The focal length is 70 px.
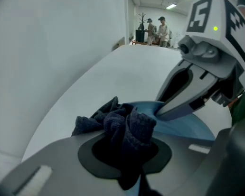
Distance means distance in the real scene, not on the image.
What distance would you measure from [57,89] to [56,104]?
13.0 centimetres

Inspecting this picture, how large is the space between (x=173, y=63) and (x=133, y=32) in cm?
332.2

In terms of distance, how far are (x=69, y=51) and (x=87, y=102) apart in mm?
294

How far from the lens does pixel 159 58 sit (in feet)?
1.184

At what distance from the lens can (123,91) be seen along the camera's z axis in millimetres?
224

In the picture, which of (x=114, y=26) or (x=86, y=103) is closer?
(x=86, y=103)

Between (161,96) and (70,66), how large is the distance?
1.324 feet

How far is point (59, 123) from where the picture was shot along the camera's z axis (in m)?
0.146

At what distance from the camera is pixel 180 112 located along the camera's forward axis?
0.280 ft

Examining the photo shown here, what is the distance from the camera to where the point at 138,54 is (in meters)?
0.384

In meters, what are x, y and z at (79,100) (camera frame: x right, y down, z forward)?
(-0.125, 0.008, 0.192)

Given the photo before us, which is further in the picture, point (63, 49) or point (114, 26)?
point (114, 26)

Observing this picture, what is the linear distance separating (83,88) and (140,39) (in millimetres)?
3024

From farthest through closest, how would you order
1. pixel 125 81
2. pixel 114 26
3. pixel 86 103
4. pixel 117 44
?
pixel 117 44, pixel 114 26, pixel 125 81, pixel 86 103

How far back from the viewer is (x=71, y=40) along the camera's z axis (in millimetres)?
240

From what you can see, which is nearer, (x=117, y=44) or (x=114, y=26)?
(x=114, y=26)

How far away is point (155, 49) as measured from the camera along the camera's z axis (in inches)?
17.27

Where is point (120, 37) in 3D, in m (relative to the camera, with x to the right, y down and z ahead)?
(-0.030, -0.858, 0.814)

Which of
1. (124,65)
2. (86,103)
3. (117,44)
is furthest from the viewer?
(117,44)

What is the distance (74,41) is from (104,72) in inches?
9.80

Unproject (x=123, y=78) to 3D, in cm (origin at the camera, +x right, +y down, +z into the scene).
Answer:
(0.4, -7.5, 26.2)

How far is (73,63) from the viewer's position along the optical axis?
0.304m

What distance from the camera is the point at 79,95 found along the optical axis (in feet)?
0.664
